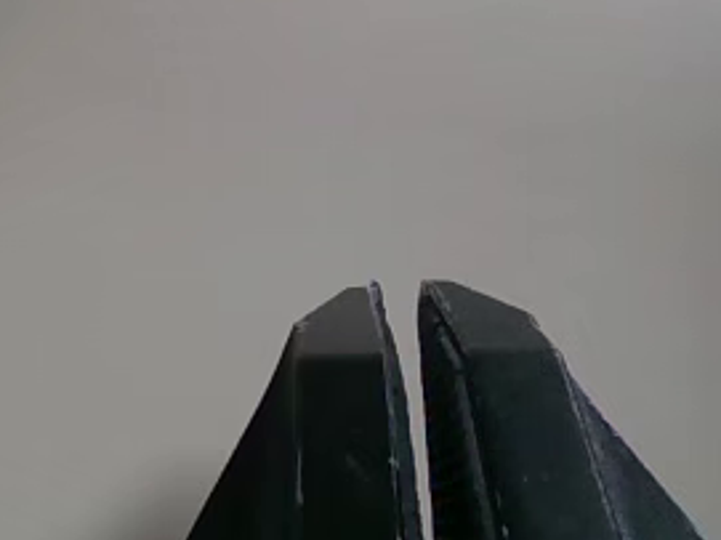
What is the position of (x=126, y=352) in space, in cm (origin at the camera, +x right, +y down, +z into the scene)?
(-3.1, 1.1, 13.7)

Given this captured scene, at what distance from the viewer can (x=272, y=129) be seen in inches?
6.73

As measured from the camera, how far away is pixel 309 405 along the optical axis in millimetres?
76

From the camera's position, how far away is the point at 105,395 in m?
0.13

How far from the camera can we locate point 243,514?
0.231 ft

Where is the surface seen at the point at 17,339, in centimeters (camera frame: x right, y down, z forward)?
(-4.5, 0.9, 13.7)

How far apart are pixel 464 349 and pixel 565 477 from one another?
0.01 m

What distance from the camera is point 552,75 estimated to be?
0.607ft

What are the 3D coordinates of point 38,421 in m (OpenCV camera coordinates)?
(-0.040, 0.019, 0.129)

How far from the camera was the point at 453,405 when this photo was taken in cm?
7.9

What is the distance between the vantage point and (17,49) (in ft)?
0.60

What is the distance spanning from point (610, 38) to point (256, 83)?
6.6cm

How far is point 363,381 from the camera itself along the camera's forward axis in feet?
0.25

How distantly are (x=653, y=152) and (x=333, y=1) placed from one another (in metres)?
0.07

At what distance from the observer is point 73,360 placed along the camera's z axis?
135 mm
